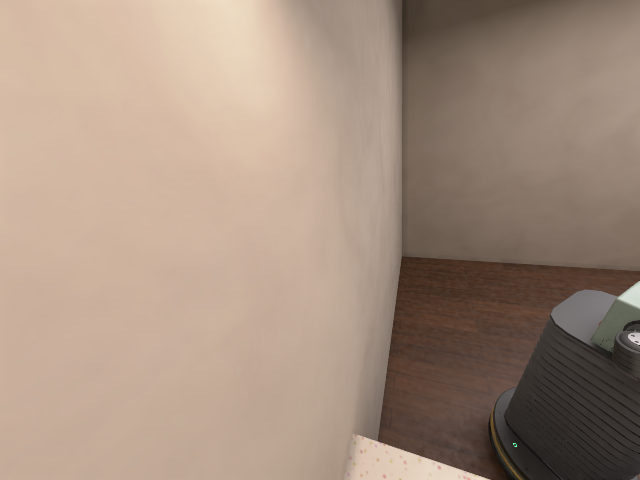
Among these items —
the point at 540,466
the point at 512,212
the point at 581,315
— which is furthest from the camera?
the point at 512,212

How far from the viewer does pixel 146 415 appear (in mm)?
195

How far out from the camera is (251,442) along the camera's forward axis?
326 mm

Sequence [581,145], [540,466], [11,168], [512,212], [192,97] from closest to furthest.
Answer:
[11,168] < [192,97] < [540,466] < [581,145] < [512,212]

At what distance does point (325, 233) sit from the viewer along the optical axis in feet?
1.809

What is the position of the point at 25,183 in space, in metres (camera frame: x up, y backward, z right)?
(0.030, -0.130, -0.155)

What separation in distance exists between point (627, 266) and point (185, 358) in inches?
148.17

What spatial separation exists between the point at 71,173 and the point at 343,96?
62.1 cm

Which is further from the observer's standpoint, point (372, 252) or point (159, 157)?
point (372, 252)

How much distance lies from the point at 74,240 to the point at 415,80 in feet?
8.626

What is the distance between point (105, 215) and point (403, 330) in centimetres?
242.4

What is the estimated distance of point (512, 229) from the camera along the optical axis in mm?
2546

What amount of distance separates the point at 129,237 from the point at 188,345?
113mm

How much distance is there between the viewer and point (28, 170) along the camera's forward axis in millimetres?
131

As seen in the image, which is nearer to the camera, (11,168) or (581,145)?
(11,168)

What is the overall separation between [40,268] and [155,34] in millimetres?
184

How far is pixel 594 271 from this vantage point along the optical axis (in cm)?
245.0

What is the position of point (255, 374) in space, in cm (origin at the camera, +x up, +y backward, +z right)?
(-17.9, -32.8, -8.6)

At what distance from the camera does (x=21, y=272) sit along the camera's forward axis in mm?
130

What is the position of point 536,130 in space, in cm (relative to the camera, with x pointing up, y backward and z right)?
(91.5, -206.2, 180.9)

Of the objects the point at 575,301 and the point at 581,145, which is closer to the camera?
the point at 575,301

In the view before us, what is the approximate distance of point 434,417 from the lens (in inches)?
65.02

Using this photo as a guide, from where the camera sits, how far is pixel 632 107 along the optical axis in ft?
5.948
